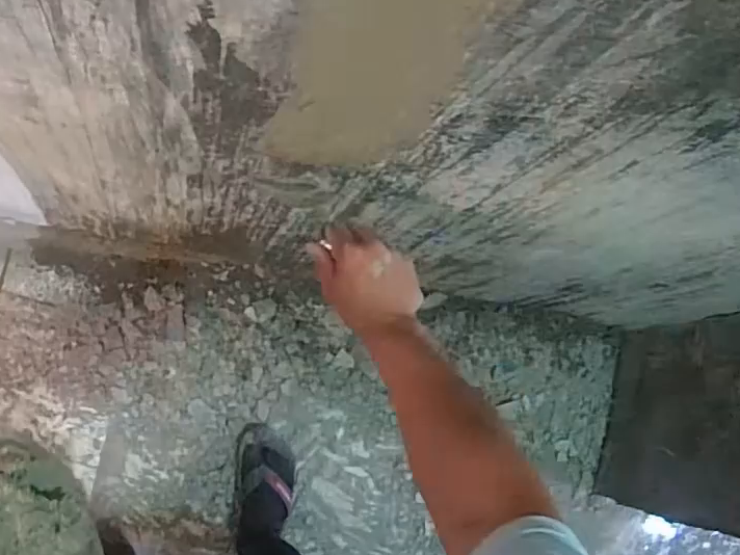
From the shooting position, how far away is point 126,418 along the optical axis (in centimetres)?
118.6

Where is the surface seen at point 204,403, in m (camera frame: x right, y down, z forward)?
(-0.322, 0.251, 1.218)

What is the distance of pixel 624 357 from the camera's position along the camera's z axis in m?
1.458

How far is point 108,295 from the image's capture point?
1.190 metres

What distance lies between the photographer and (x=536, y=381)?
1.379m

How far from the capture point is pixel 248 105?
56.8cm

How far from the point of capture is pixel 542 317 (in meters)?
1.400

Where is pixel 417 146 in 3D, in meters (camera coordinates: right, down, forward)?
(0.049, -0.127, 0.624)

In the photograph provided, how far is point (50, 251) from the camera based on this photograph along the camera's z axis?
3.797 ft

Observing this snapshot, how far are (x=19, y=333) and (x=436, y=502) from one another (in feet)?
3.269

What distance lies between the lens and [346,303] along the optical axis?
2.119ft

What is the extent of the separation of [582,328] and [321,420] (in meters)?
0.646

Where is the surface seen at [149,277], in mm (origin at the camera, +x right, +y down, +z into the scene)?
(-430, 0, 1200)

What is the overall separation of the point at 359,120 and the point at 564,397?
1.027 metres

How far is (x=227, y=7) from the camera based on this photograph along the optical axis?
1.334 feet
